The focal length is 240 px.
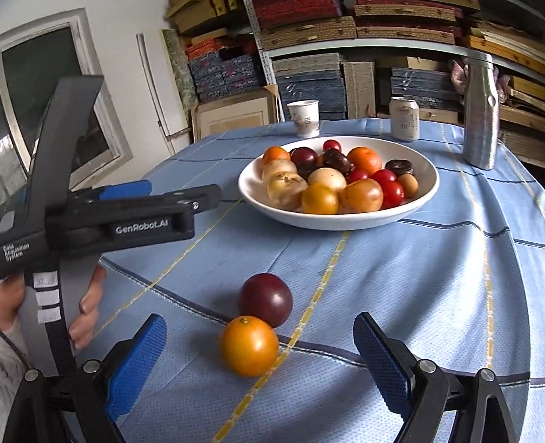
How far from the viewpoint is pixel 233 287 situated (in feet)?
0.68

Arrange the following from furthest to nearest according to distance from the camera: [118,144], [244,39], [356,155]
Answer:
[244,39], [118,144], [356,155]

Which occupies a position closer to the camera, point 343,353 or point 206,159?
point 343,353

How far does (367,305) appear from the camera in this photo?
0.16 m

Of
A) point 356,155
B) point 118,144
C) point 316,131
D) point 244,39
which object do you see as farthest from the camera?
point 244,39

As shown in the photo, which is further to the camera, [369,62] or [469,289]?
[369,62]

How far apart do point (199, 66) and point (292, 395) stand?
1895 mm

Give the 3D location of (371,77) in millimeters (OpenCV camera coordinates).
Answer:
(545, -803, 1093)

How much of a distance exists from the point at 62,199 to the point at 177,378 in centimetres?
13.9

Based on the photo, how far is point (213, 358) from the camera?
150mm

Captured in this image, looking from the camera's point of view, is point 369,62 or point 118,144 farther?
point 118,144

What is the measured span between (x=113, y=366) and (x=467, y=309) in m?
0.22

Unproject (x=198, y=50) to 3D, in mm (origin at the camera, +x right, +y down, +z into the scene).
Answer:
(-500, -1250, 1385)

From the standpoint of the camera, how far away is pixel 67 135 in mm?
84

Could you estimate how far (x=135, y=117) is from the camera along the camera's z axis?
4.107ft

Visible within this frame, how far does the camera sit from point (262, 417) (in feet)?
0.36

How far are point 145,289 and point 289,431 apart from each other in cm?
19.8

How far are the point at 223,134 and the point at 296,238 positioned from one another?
1.966 feet

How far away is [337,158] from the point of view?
0.885 feet

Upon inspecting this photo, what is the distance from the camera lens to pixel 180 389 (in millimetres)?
129

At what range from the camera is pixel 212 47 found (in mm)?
1348

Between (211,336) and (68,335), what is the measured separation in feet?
0.36

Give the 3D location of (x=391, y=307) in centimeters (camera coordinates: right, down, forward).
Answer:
(8.9, 6.1, 15.8)
